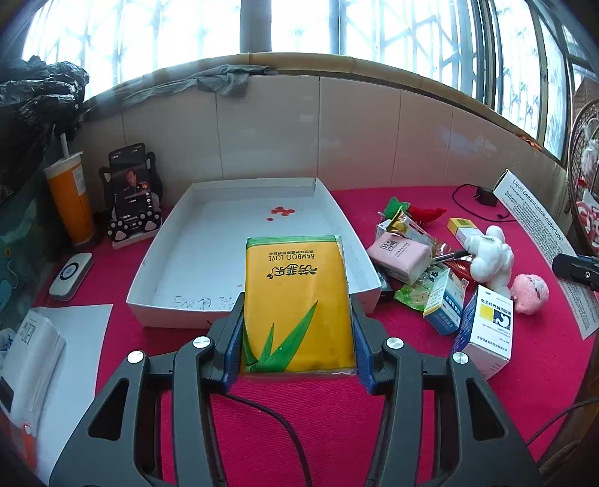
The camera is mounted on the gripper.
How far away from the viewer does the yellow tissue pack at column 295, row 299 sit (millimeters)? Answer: 99 millimeters
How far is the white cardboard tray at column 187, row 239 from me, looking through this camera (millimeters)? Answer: 326 millimeters
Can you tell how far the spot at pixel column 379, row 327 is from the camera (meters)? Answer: 0.09 meters
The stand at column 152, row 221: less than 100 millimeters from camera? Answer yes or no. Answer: No
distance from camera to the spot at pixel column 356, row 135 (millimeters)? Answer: 444 millimeters
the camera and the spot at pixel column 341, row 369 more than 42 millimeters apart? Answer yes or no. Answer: Yes
